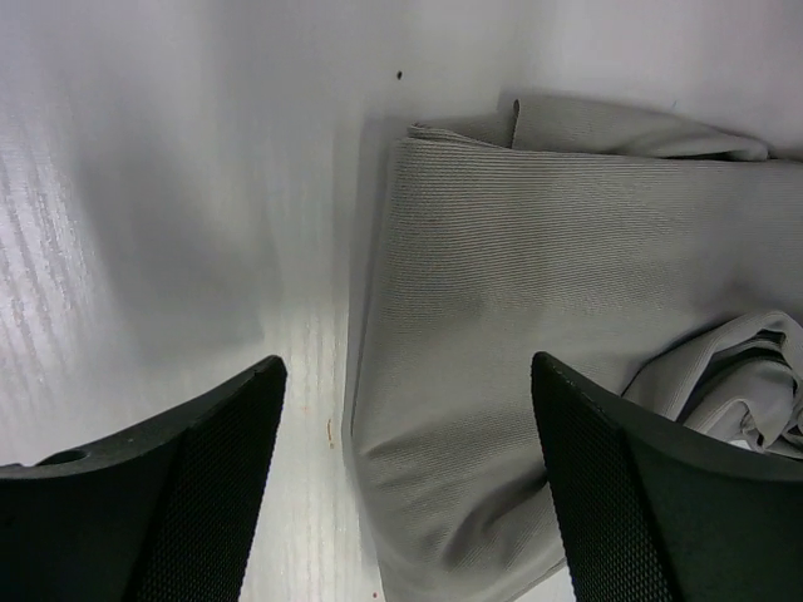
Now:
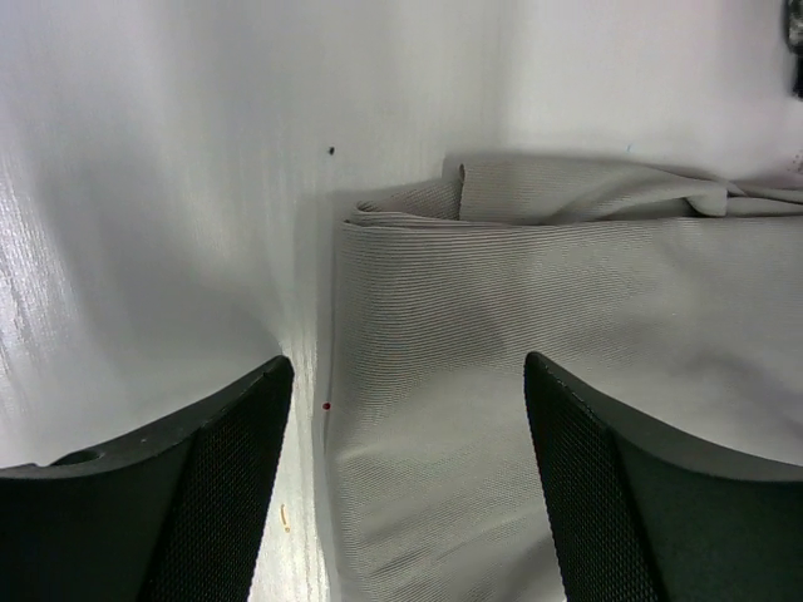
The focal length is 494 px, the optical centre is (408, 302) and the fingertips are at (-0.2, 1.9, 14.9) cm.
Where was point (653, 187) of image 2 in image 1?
[697, 139]
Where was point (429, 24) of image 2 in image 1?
out of view
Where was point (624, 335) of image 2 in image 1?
[659, 270]
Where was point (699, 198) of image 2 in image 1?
[741, 152]
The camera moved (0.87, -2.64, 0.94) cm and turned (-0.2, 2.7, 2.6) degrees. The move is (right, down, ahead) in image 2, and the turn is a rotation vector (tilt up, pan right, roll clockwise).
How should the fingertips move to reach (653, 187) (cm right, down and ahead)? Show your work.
In image 1: (697, 139)
Lens distortion: small
With the camera's turn undone = (697, 139) rotated by (0.2, -2.7, -2.6) degrees = (659, 129)
Parallax in y = 129 - 187 = -58 px
Pixels from centre = 129 - 302 = -173 px
Depth = (focal length * move down - pixels from centre * move ahead) / parallax = (494 * (-2.64) - (-173) * 0.94) / (-58) = (-1304.16 - (-162.62)) / (-58) = -1141.54 / (-58) = 19.7 cm
Right of the camera: about 9.9 cm
Down from the camera: about -4.7 cm
From the fingertips = (right, down, depth) - fingertips = (9.9, -4.7, 19.7) - (-0.2, 1.9, 14.9) = (10.1, -6.6, 4.8) cm
Would the fingertips close on that exact spot? no
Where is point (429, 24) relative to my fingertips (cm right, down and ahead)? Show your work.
In image 1: out of view, so can't triangulate
Depth by eye: about 14.1 cm
Right of the camera = (x - centre x) * depth / focal length = (429 - 408) * 14.1 / 494 = 0.6 cm
Down from the camera = (y - centre y) * depth / focal length = (24 - 302) * 14.1 / 494 = -7.9 cm
From the fingertips = (right, down, depth) - fingertips = (0.6, -7.9, 14.1) - (-0.2, 1.9, 14.9) = (0.8, -9.8, -0.8) cm
Would the fingertips close on that exact spot? no
